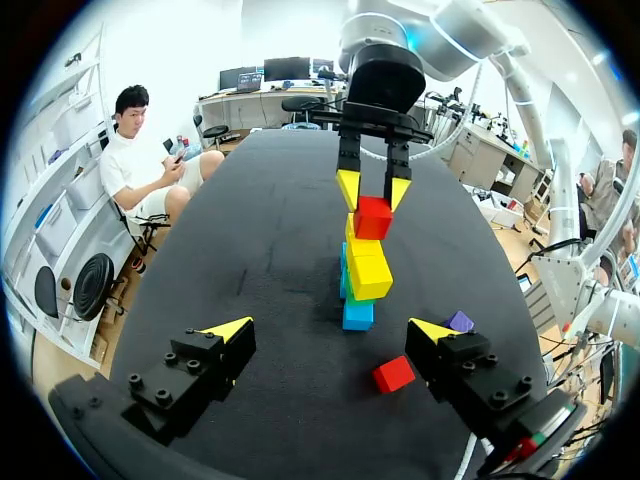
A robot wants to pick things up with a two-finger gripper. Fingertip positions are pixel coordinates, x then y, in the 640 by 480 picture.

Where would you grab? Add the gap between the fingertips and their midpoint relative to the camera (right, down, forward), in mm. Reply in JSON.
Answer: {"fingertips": [[381, 350], [398, 401]], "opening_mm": 66, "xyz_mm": [66, 143, 190]}

